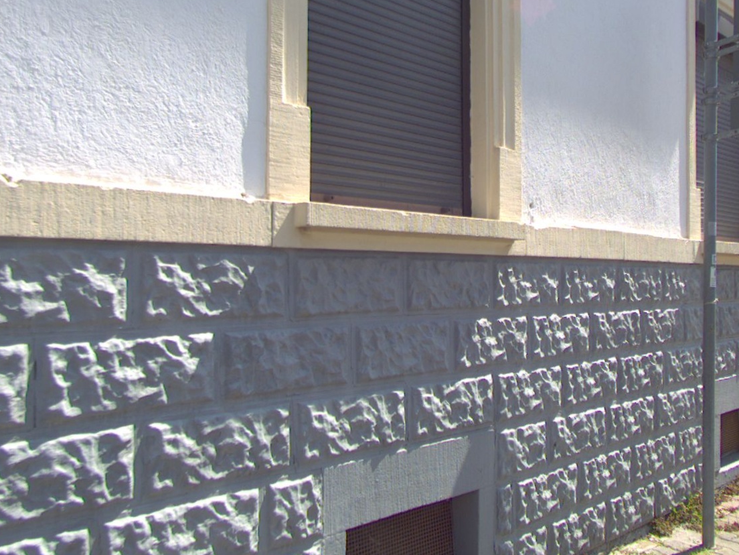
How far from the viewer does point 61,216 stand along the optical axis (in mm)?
1717

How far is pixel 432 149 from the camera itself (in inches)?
110

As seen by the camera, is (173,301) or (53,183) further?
(173,301)

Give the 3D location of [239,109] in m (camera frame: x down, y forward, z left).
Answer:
(-0.52, 2.11, 0.42)

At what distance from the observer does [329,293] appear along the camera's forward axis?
2.26 metres

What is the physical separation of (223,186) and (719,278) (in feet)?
9.20

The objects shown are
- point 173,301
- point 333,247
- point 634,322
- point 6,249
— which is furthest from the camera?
point 634,322

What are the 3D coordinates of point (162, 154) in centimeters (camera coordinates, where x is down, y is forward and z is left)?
(-34, 192, 60)

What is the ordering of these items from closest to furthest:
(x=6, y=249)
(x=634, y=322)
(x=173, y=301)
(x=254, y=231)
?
(x=6, y=249) → (x=173, y=301) → (x=254, y=231) → (x=634, y=322)

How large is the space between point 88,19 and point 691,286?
11.7 feet

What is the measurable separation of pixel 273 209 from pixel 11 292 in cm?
80

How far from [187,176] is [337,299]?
0.64m

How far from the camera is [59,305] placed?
5.57 ft

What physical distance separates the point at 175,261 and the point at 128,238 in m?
0.15

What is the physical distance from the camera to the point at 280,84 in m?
2.16

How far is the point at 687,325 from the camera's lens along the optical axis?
157 inches

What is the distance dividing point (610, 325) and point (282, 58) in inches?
85.3

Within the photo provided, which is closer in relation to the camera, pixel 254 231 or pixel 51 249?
pixel 51 249

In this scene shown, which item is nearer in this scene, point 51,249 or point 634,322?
point 51,249

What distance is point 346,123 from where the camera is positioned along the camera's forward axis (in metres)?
2.48

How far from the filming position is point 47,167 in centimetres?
176

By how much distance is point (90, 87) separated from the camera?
71.7 inches

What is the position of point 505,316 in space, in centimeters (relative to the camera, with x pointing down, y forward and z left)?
(16, 287, -58)
